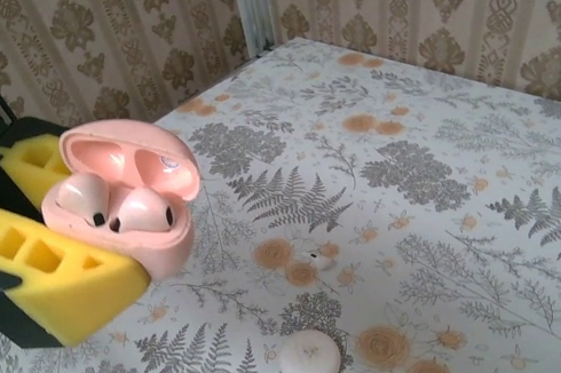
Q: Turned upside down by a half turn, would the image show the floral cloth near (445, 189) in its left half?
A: yes
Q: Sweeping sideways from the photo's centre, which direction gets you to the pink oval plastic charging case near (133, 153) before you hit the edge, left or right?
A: left
